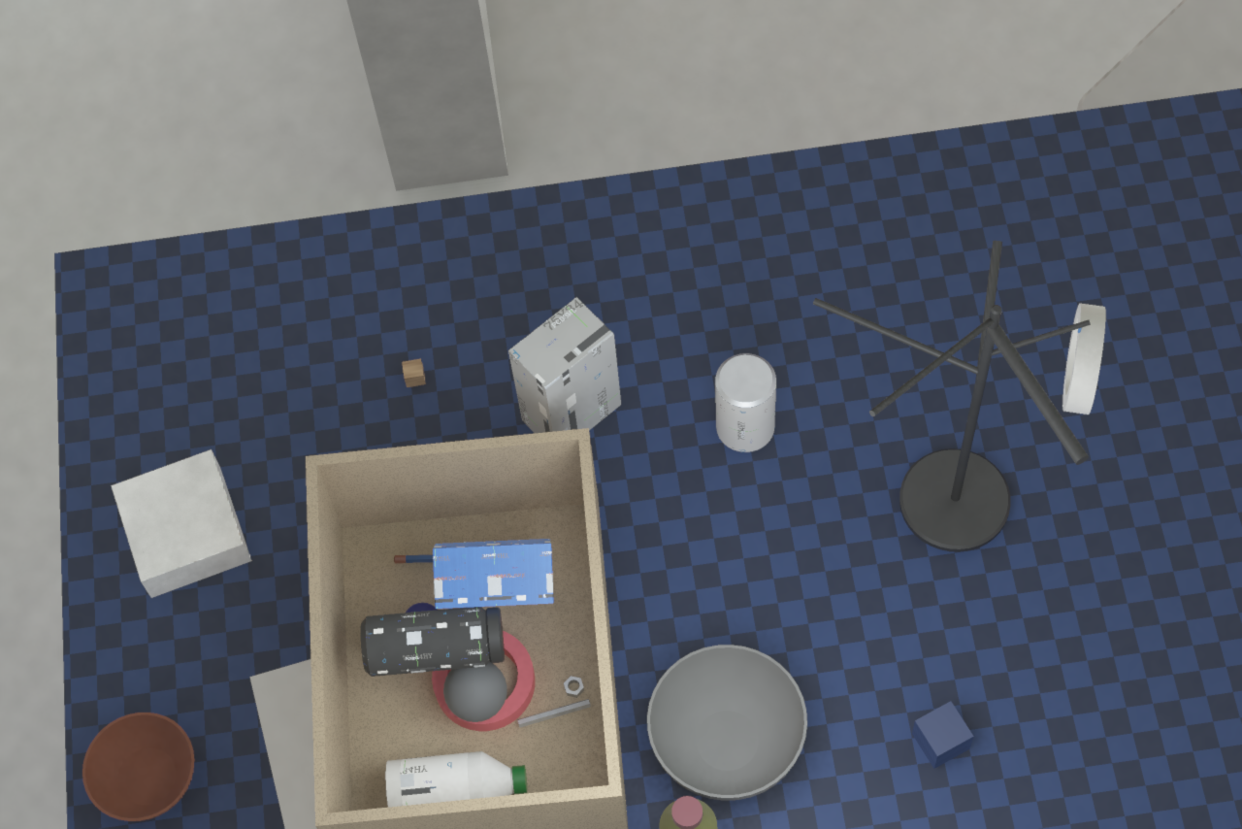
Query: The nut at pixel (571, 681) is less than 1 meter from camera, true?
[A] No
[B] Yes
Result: A
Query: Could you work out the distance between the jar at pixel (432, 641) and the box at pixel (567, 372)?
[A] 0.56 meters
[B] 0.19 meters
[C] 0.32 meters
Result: C
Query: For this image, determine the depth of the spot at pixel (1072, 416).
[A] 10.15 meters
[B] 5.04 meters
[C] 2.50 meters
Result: C
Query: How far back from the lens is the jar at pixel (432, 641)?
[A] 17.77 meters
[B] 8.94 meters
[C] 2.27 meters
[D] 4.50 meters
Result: C
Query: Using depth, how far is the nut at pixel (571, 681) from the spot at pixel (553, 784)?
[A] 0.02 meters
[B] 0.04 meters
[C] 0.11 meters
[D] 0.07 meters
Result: C
